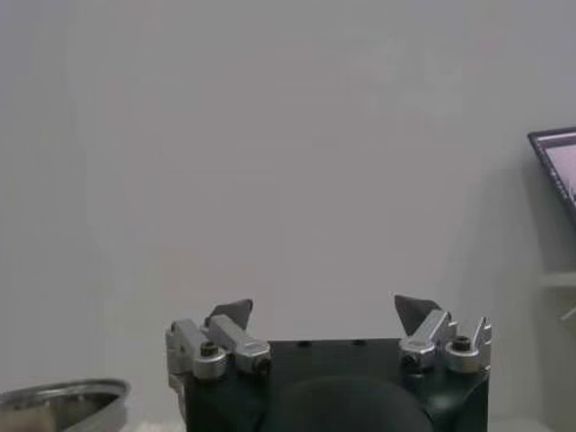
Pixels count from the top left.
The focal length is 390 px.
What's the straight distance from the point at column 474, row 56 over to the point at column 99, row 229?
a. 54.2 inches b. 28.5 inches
b
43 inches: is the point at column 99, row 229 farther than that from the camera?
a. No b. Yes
a
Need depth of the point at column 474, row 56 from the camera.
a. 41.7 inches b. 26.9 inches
b
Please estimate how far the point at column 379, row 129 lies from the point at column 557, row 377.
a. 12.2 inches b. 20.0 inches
b
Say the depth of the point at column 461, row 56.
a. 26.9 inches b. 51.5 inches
a
